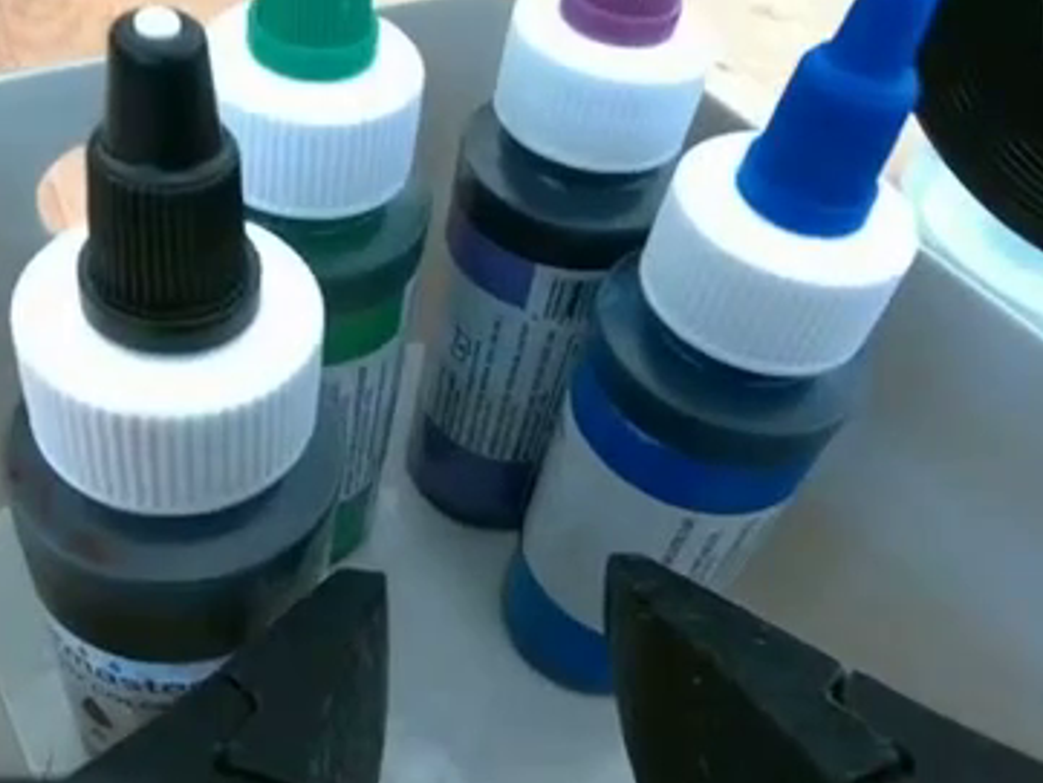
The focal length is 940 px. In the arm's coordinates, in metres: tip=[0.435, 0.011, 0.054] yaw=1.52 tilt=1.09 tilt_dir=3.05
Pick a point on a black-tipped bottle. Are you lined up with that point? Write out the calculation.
Black-tipped bottle: pixel (166, 455)
Going straight down, the gripper lands at: (449, 778)
Error right in the image: about -0.034 m
Error up in the image: about -0.006 m, after correcting for the viewing angle (in raw pixels, the point is above the landing spot)
Image right, in the arm's axes = (cos(yaw), sin(yaw)) = (cos(1.52), sin(1.52)) = (0.051, 0.999)
Image up, in the arm's axes = (-sin(yaw), cos(yaw)) = (-0.999, 0.051)
Move = error right * image right + error up * image up = -0.034 * (0.051, 0.999) + (-0.006) * (-0.999, 0.051) = (0.004, -0.034) m
Goal = tip + move = (0.435, 0.011) + (0.004, -0.034) = (0.439, -0.023) m
Distance to move = sqrt(0.004^2 + (-0.034)^2) = 0.034 m
Lined up (within 0.02 m)? 0.034 >= 0.02, so no
